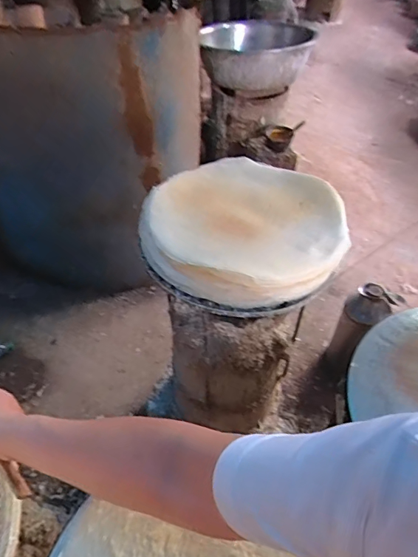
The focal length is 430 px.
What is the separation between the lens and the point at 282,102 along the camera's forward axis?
2126mm

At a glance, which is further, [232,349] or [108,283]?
[108,283]

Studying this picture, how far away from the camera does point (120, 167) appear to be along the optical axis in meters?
1.518

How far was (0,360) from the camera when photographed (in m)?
1.584

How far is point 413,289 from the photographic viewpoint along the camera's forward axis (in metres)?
1.869

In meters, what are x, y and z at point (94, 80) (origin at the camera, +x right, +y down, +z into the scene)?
(-0.335, -0.583, 1.274)

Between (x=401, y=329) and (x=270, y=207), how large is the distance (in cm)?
32.7

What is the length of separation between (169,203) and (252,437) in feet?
1.865

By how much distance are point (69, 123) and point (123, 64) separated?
0.255 m

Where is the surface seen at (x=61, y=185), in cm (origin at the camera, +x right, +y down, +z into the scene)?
(-52.1, -33.0, 153.3)

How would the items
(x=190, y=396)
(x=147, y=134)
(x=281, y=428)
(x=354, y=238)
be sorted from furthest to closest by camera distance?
(x=354, y=238) → (x=147, y=134) → (x=281, y=428) → (x=190, y=396)

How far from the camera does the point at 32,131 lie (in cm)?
140.0

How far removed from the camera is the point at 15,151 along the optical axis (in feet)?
4.863

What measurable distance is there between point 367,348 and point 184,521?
413 mm

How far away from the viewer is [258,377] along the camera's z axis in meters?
1.012

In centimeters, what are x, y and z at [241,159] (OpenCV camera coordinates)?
(7.1, -25.9, 94.1)

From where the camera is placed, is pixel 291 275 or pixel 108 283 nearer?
pixel 291 275

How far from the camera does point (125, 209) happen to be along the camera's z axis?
1.609m

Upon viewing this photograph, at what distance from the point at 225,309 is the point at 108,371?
995 millimetres

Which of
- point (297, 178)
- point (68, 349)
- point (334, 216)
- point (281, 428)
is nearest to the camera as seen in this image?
point (334, 216)

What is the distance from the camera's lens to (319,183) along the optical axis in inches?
34.40

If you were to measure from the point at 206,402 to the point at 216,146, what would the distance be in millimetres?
1543

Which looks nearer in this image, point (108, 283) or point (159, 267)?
point (159, 267)
